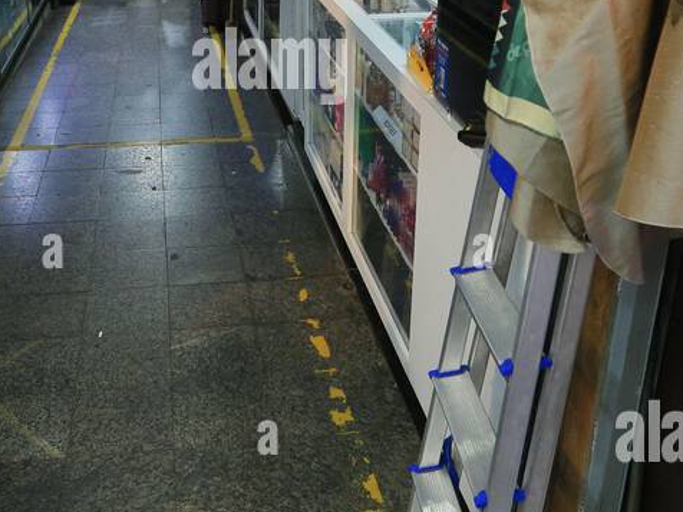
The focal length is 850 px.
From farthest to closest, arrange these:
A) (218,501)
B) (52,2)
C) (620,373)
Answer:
(52,2), (218,501), (620,373)

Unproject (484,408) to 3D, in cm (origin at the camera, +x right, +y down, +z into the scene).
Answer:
(34, 36, 220)

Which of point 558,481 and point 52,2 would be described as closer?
point 558,481

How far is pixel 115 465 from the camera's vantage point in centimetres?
314

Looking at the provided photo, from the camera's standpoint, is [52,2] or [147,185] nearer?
[147,185]

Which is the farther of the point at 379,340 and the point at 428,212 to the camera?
the point at 379,340

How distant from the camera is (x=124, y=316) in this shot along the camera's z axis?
3969mm

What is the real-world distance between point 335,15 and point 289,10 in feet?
5.64

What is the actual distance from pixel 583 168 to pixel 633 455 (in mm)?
883

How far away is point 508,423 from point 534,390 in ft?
0.31

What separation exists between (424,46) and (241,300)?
1621mm

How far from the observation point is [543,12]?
1.10 meters

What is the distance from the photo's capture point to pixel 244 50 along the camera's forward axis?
7.96m

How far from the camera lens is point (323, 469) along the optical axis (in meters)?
3.19

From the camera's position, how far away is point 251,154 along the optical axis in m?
5.81

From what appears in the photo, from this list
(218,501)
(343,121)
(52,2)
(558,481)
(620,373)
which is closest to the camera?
(620,373)

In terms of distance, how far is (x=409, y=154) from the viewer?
3.46 meters

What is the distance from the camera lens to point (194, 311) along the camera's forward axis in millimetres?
4029

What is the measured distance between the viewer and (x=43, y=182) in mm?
5245

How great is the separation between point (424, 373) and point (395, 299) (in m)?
0.52

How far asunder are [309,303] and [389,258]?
509mm

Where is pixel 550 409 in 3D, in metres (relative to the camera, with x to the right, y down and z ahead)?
(0.42, 0.30, 1.86)

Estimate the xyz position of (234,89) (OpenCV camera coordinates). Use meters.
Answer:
(-0.93, -1.43, 7.16)
